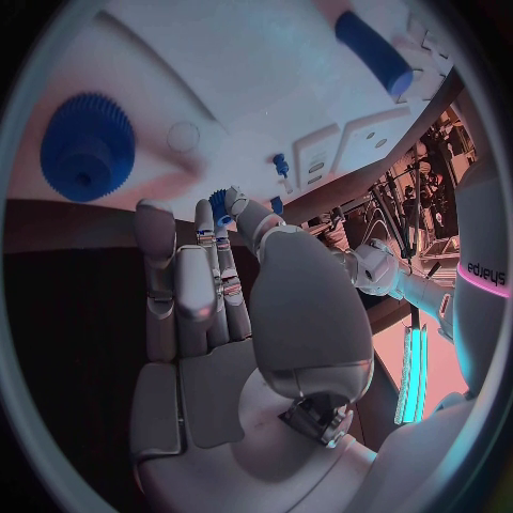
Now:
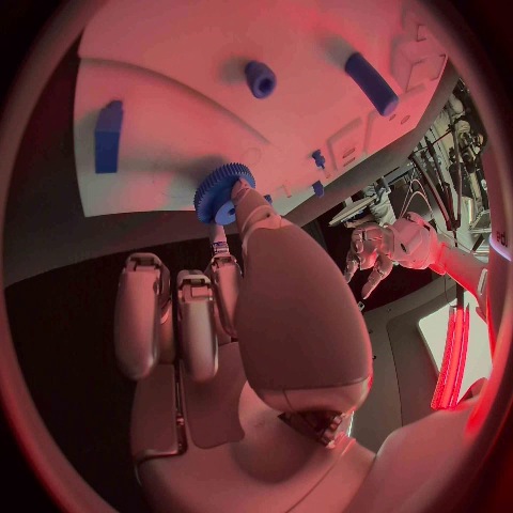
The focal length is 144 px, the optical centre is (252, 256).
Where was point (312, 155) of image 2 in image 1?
[273, 159]
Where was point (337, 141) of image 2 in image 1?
[306, 148]
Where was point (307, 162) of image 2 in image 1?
[266, 168]
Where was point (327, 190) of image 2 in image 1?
[286, 210]
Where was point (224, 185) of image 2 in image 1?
moved
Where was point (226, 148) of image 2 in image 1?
[149, 114]
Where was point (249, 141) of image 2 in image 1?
[185, 111]
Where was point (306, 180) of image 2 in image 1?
[263, 192]
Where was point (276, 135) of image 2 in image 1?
[224, 106]
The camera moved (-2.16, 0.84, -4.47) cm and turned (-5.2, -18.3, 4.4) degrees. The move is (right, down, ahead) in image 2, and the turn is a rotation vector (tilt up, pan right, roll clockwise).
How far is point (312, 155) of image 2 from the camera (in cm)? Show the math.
Match in image 1: (273, 159)
Lens distortion: too large to triangulate
Estimated depth ≈ 16.7 cm
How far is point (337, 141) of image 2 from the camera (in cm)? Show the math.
Match in image 1: (306, 148)
Lens distortion: too large to triangulate
Estimated depth ≈ 14.0 cm
